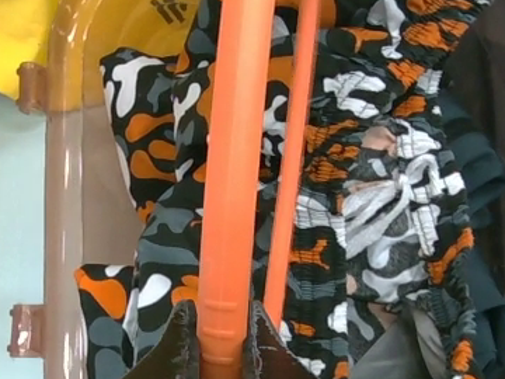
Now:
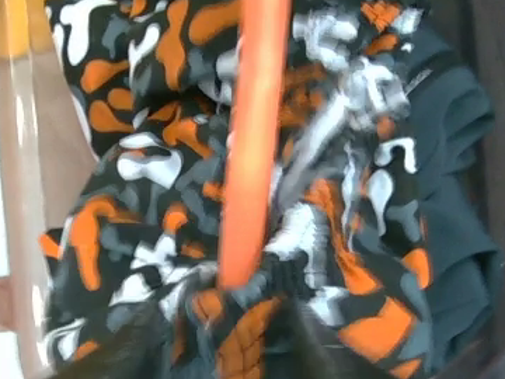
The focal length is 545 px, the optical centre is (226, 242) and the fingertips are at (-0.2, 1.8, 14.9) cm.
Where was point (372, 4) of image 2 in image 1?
[398, 63]
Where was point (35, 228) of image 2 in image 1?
[72, 263]
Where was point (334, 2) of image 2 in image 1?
[362, 60]
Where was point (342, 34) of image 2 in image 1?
[371, 86]
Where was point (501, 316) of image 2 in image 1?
out of view
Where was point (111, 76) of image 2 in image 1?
[153, 128]
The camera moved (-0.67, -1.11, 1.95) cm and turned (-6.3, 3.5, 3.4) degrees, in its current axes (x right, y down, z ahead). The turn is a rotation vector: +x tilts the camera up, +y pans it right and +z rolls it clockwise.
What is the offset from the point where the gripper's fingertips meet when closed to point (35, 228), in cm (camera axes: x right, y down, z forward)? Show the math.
In image 1: (72, 263)
Lens distortion: small
Corrected for the turn = (72, 263) rotated by (6.3, -3.5, -3.4) degrees = (35, 213)
Shift in y = 213 − 228 = -15 px
Pixels from centre = 213 − 242 = -29 px
Depth = (focal length × move down − pixels from centre × move ahead) / shift = (545 × (-1.11) − (-29) × 1.95) / (-15) = (-604.95 − (-56.55)) / (-15) = -548.4 / (-15) = 36.6 cm
Right of the camera = (x − centre x) × depth / focal length = (35 − 226) × 36.6 / 545 = -12.8 cm
Down from the camera = (y − centre y) × depth / focal length = (228 − 242) × 36.6 / 545 = -0.9 cm
From the fingertips = (right, down, depth) − fingertips = (-12.8, -0.9, 36.6) − (-0.2, 1.8, 14.9) = (-12.6, -2.7, 21.7) cm
Between the fingers? no
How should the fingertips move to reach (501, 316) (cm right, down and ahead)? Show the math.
In image 1: out of view, so can't triangulate
Estimated depth ≈ 28.6 cm
Right of the camera ≈ 14.6 cm
Down from the camera ≈ 4.0 cm
From the fingertips = (right, down, depth) − fingertips = (14.6, 4.0, 28.6) − (-0.2, 1.8, 14.9) = (14.8, 2.2, 13.7) cm
Between the fingers? no
